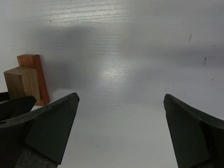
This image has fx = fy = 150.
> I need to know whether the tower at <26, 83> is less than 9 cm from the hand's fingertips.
No.
